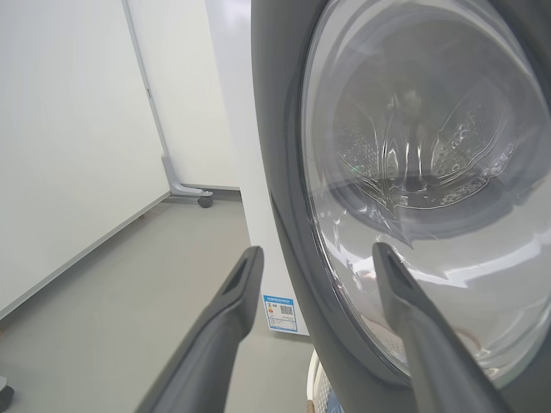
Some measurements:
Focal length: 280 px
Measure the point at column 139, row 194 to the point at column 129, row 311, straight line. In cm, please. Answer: 48.5 cm
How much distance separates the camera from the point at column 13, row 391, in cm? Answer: 61.1 cm
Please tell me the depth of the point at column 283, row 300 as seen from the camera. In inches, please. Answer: 22.6 in
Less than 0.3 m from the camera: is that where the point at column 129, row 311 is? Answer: no
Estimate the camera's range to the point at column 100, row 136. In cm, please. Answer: 96.2 cm
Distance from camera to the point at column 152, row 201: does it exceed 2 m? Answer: no
